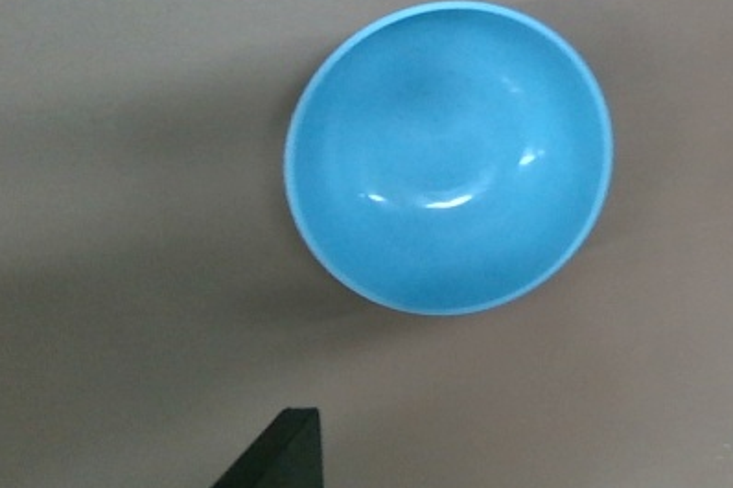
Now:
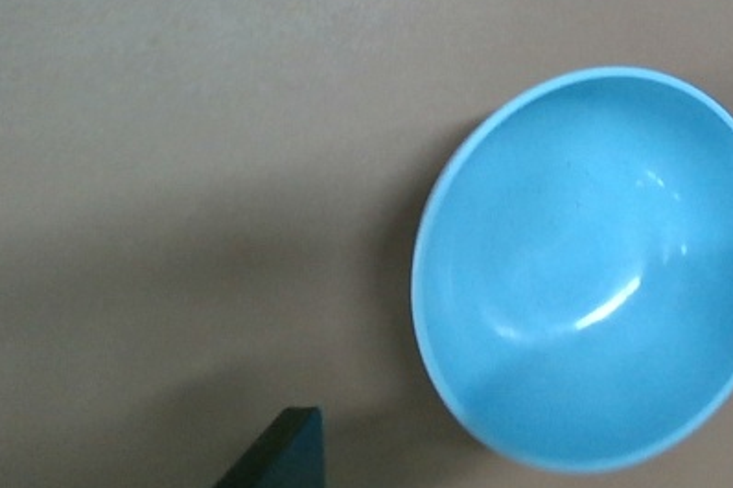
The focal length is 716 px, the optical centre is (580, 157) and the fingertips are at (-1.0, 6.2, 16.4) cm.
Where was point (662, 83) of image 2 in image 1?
[502, 16]
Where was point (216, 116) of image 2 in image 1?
[149, 22]
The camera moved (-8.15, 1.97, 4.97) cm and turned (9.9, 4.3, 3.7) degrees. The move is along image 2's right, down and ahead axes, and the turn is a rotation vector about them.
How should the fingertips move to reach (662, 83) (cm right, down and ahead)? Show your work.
Same point in image 1: (502, 16)
Lens distortion: small
With the camera's turn undone = (502, 16) rotated by (-9.9, -4.3, -3.7) degrees = (444, 148)
Disparity in x = 444 − 662 = -218 px
Pixels from centre = 444 − 580 = -136 px
Depth = (focal length × move right − pixels from centre × move ahead) / disparity = (716 × (-8.15) − (-136) × 4.97) / (-218) = (-5835.4 − (-675.92)) / (-218) = -5159.48 / (-218) = 23.7 cm
Right of the camera = (x − centre x) × depth / focal length = (662 − 580) × 23.7 / 716 = 2.7 cm
Down from the camera = (y − centre y) × depth / focal length = (83 − 157) × 23.7 / 716 = -2.4 cm
Offset = (right, down, depth) − fingertips = (2.7, -2.4, 23.7) − (-1.0, 6.2, 16.4) = (3.7, -8.6, 7.3) cm
Would the fingertips close on that exact spot? no
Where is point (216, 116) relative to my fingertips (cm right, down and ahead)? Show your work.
Same point in image 1: (149, 22)
Lens distortion: small
With the camera's turn undone = (149, 22) rotated by (-9.9, -4.3, -3.7) degrees = (75, 174)
Disparity in x = 75 − 216 = -141 px
Pixels from centre = 75 − 580 = -505 px
Depth = (focal length × move right − pixels from centre × move ahead) / disparity = (716 × (-8.15) − (-505) × 4.97) / (-141) = (-5835.4 − (-2509.85)) / (-141) = -3325.55 / (-141) = 23.6 cm
Right of the camera = (x − centre x) × depth / focal length = (216 − 580) × 23.6 / 716 = -12.0 cm
Down from the camera = (y − centre y) × depth / focal length = (116 − 157) × 23.6 / 716 = -1.4 cm
Offset = (right, down, depth) − fingertips = (-12.0, -1.4, 23.6) − (-1.0, 6.2, 16.4) = (-11.0, -7.6, 7.2) cm
Would the fingertips close on that exact spot? no
